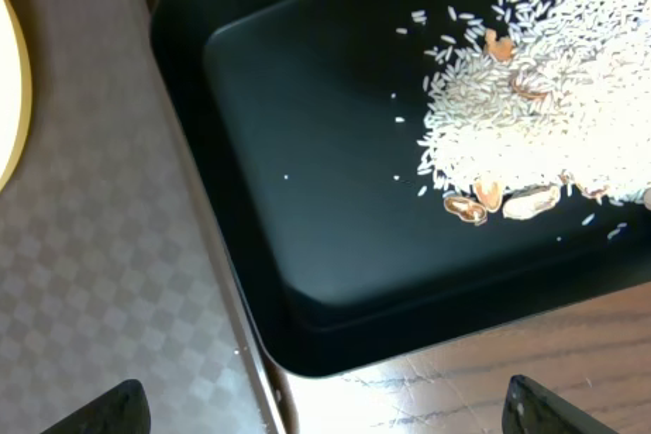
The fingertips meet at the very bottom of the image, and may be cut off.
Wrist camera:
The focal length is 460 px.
### How much more must the gripper move forward for its fingers to be level with the black tray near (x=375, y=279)?
0.142 meters

### Sideways adjustment for the black tray?
0.030 meters right

